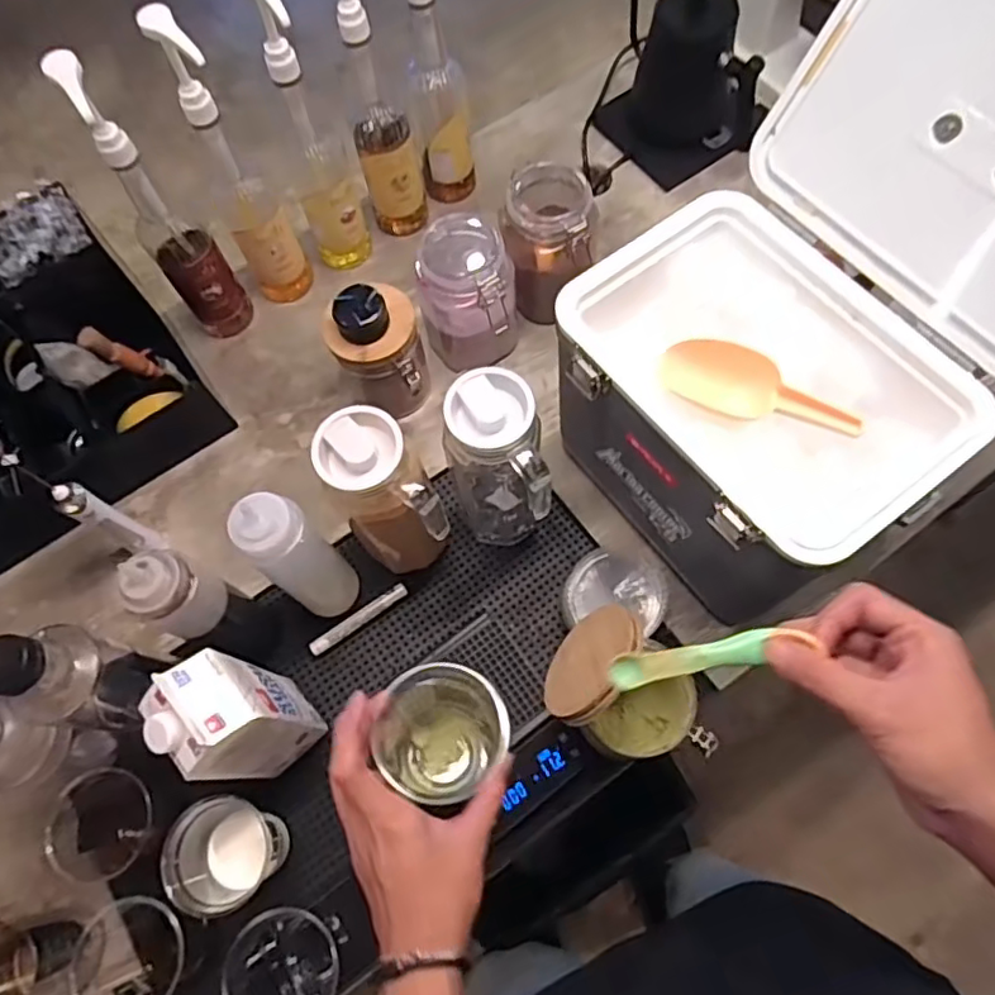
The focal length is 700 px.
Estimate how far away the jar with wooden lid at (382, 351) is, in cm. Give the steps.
Edge pixels: (389, 285), (390, 415)
Physical size ≈ 14.6 cm
Apparent size = √((390 − 389)² + (415 − 285)²) = 130 px
Depth = focal length × physical size ÷ apparent size = 700 × 14.6 ÷ 130 = 78.6 cm
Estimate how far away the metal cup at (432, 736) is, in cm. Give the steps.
Edge pixels: (440, 662), (440, 809)
Physical size ≈ 10.9 cm
Apparent size = 809 − 662 = 147 px
Depth = focal length × physical size ÷ apparent size = 700 × 10.9 ÷ 147 = 51.9 cm
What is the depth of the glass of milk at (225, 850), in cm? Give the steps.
Edge pixels: (160, 855), (288, 855)
Physical size ≈ 11.8 cm
Apparent size = 288 − 160 = 128 px
Depth = focal length × physical size ÷ apparent size = 700 × 11.8 ÷ 128 = 64.5 cm
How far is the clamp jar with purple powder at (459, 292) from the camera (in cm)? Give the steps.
Edge pixels: (454, 213), (475, 368)
Physical size ≈ 18.4 cm
Apparent size = √((475 − 454)² + (368 − 213)²) = 156 px
Depth = focal length × physical size ÷ apparent size = 700 × 18.4 ÷ 156 = 82.6 cm
